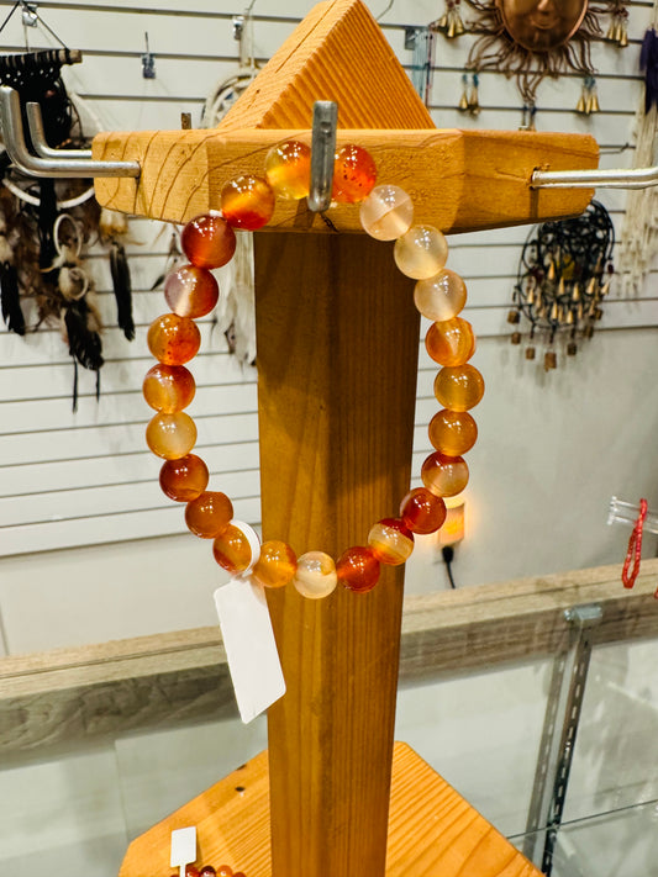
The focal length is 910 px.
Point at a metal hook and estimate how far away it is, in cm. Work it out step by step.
Pixel: (322, 154)
Opposite edges: (319, 212), (326, 100)
Size in the image = √((326 − 319)² + (212 − 100)²) = 112 px
Real size ≈ 1.6 cm
Distance from the camera = focal length × real size / size in the image = 910 × 1.6 / 112 = 13.0 cm
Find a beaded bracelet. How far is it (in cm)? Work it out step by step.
Pixel: (184, 348)
Opposite edges: (306, 596), (310, 152)
Size in the image = √((310 − 306)² + (596 − 152)²) = 444 px
Real size ≈ 8.1 cm
Distance from the camera = focal length × real size / size in the image = 910 × 8.1 / 444 = 16.6 cm
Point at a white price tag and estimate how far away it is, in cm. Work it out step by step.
Pixel: (249, 646)
Opposite edges: (236, 579), (261, 712)
Size in the image = √((261 − 236)² + (712 − 579)²) = 135 px
Real size ≈ 2.6 cm
Distance from the camera = focal length × real size / size in the image = 910 × 2.6 / 135 = 17.5 cm
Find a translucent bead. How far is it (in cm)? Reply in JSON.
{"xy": [289, 169], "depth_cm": 13.4}
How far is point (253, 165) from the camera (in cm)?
13.9
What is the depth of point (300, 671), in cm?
19.2
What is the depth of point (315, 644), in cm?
18.8
